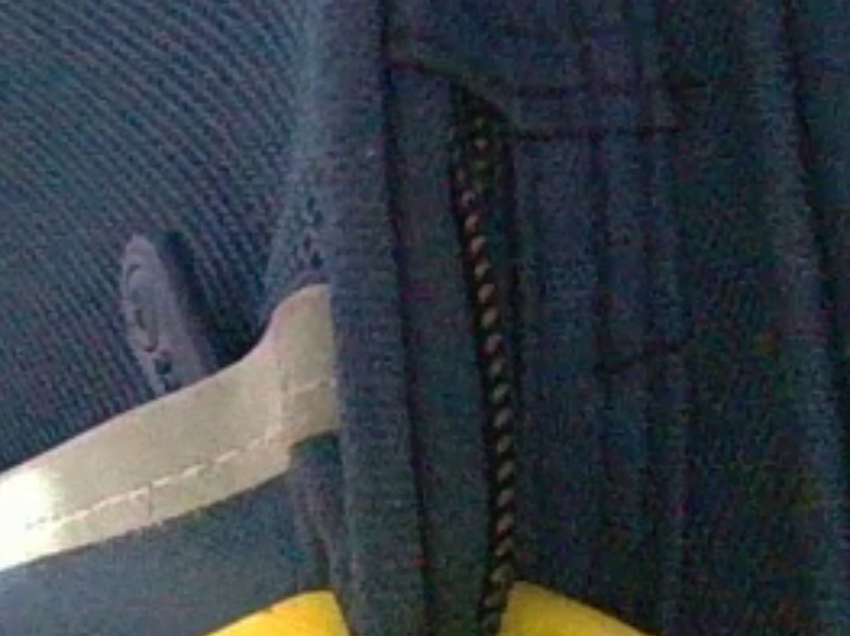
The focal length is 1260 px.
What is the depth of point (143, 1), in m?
0.119
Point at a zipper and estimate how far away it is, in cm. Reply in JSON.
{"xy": [483, 137], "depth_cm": 8.6}
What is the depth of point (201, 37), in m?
0.113
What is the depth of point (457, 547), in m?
0.081
